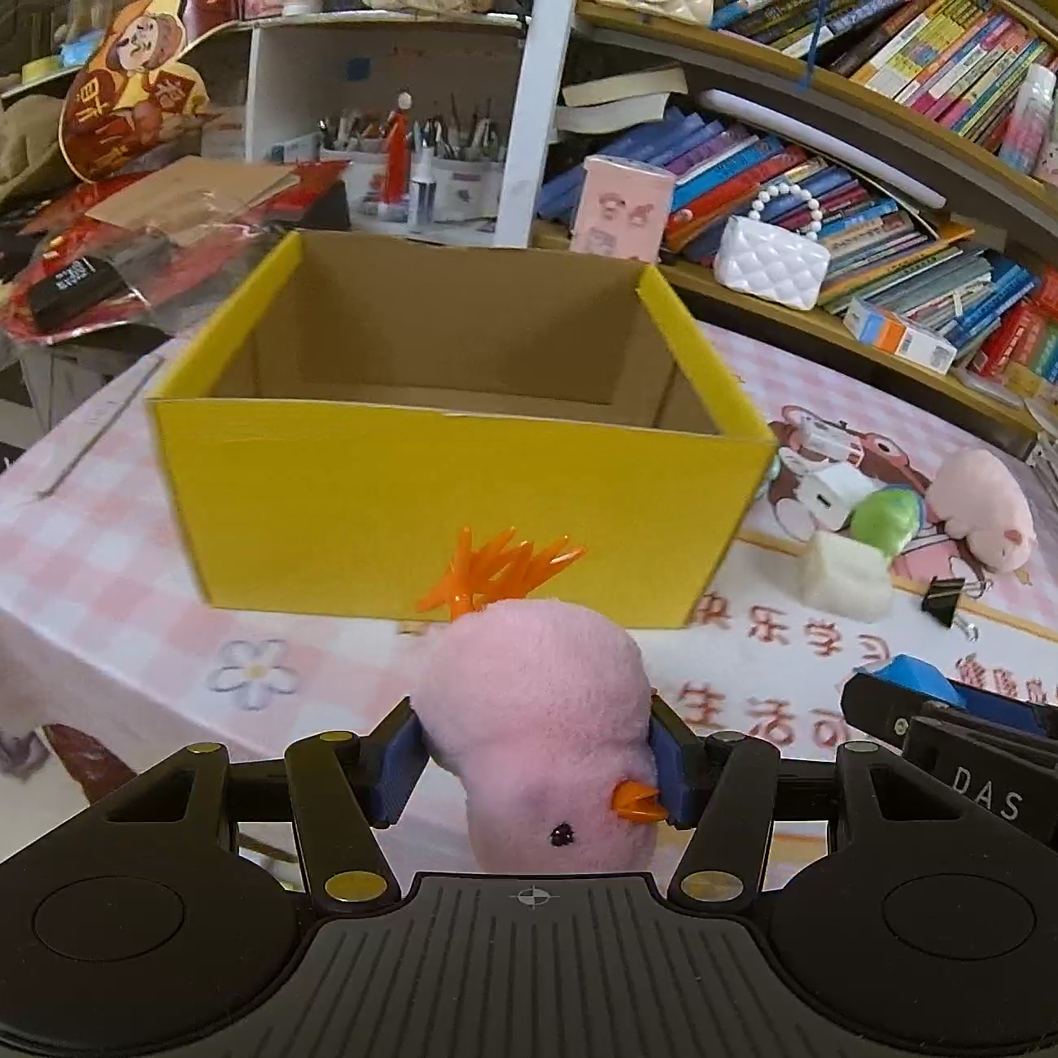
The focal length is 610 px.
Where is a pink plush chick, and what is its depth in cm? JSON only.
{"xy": [534, 717], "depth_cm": 11.1}
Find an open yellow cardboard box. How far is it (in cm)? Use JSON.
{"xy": [452, 505], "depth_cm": 22.9}
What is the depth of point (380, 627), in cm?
27.4
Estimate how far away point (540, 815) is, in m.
0.107
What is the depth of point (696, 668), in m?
0.290
